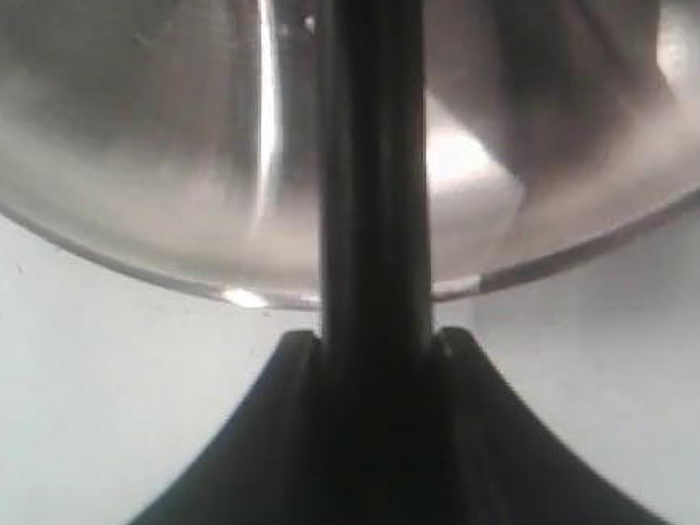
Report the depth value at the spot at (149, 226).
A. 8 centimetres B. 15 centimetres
B
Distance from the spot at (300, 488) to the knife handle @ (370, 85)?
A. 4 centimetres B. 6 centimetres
A
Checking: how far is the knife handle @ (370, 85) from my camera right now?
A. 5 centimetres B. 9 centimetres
B
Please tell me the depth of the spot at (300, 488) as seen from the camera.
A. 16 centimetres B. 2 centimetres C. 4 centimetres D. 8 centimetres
D
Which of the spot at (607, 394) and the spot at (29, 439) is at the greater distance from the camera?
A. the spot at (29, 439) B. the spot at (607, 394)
A
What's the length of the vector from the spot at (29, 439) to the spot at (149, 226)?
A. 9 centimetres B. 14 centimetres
A
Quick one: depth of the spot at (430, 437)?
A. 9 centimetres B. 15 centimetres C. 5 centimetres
A
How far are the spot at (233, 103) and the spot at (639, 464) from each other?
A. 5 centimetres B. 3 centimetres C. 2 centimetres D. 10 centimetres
D
